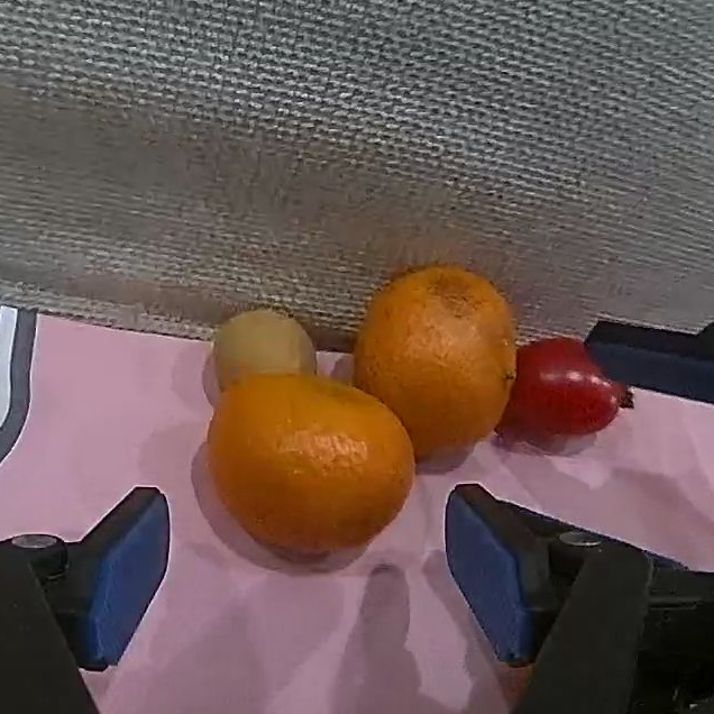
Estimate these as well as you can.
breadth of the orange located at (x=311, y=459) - 4.3 cm
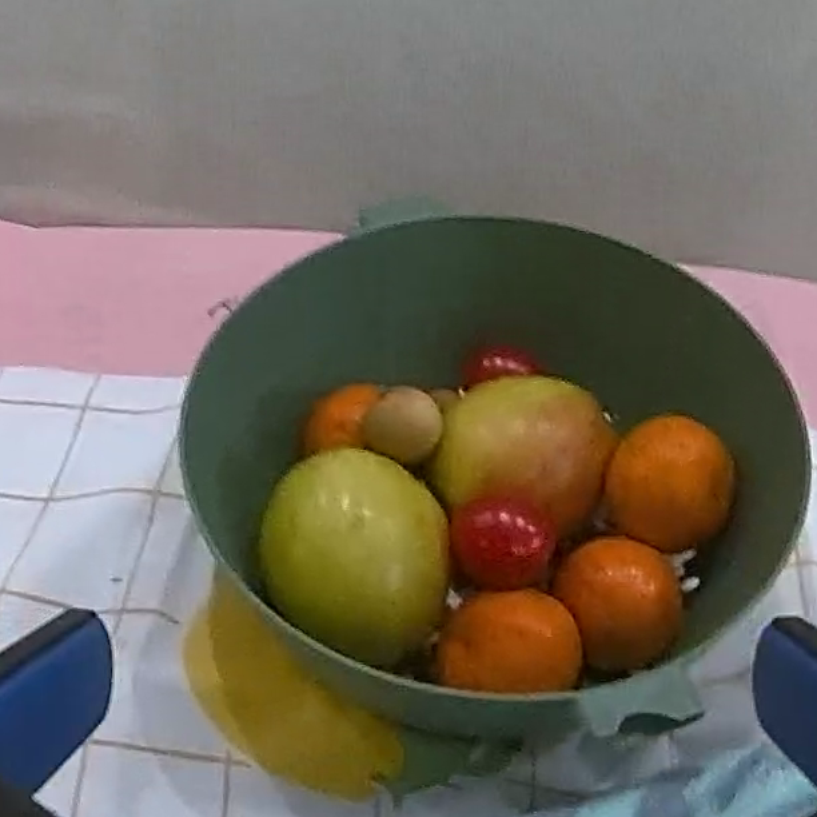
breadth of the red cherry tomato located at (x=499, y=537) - 3.3 cm
